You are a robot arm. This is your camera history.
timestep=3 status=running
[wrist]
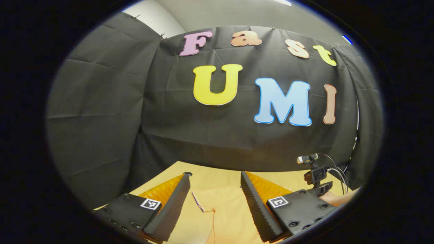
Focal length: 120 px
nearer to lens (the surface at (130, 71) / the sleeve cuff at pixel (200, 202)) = sleeve cuff at pixel (200, 202)
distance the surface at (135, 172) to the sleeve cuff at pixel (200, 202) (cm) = 88
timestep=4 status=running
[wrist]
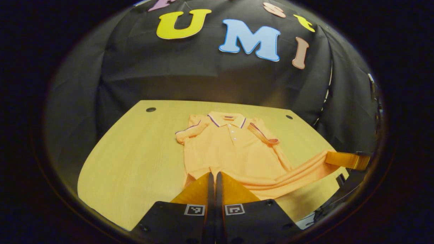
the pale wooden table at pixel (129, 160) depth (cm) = 25
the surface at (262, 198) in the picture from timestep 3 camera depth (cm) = 8
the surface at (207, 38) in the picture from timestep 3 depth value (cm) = 80
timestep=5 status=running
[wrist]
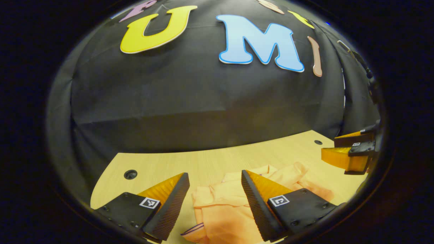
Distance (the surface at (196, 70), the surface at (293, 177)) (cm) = 52
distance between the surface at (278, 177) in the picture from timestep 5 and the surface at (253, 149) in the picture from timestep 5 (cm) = 20
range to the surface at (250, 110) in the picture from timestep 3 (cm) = 71
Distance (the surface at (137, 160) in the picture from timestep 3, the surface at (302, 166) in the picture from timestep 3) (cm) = 144
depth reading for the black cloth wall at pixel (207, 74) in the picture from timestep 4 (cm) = 63
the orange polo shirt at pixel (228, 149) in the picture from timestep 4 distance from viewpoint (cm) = 36
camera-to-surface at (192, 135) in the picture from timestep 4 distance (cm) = 39
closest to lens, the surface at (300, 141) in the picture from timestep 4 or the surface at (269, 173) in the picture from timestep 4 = surface at (269, 173) in the picture from timestep 4
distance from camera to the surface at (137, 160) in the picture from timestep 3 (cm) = 85
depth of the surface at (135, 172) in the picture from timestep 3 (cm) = 80
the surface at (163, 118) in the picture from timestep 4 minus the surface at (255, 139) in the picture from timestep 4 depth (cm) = 8
